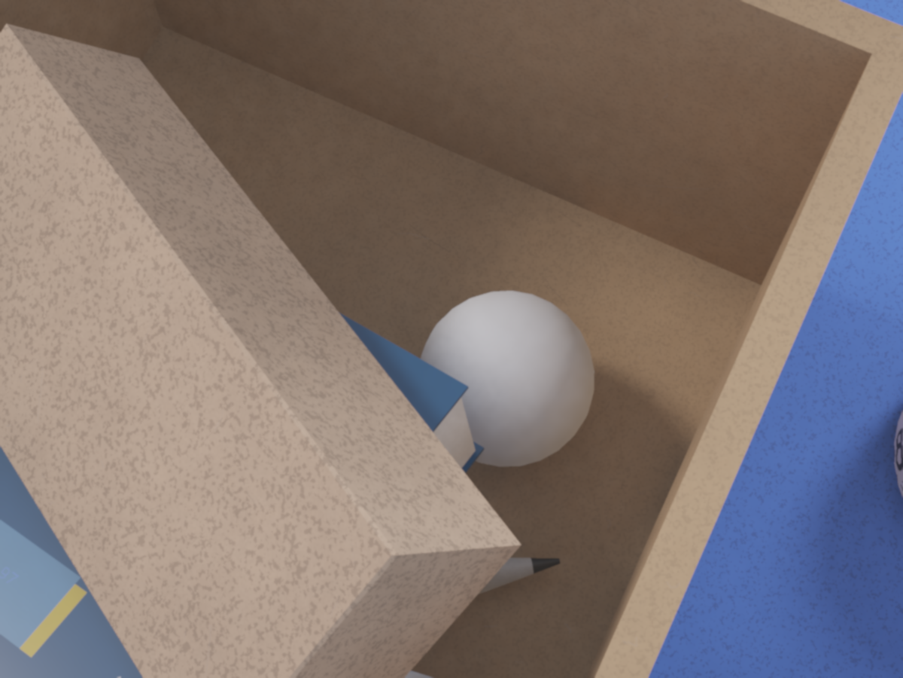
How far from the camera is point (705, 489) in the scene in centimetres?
38.2

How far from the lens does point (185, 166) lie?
1.440 ft

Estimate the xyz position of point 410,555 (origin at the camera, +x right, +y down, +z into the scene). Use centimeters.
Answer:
(-0.9, 4.7, 35.6)

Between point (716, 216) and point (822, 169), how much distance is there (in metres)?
0.135

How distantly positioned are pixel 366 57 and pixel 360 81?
2.1 cm

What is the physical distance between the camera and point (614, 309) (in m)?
0.573

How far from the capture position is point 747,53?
44.4 cm

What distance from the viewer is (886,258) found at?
0.581m

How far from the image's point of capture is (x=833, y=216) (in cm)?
40.3

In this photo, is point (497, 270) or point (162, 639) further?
point (497, 270)

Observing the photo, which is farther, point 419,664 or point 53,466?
point 419,664

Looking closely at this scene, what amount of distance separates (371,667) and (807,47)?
19.3cm

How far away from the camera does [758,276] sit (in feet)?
1.870

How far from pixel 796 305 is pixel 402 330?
202 mm

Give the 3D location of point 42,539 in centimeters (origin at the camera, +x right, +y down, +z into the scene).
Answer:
(-10.5, 5.1, 42.3)

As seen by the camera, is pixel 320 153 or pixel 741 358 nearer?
pixel 741 358

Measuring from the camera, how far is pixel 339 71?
0.575 m
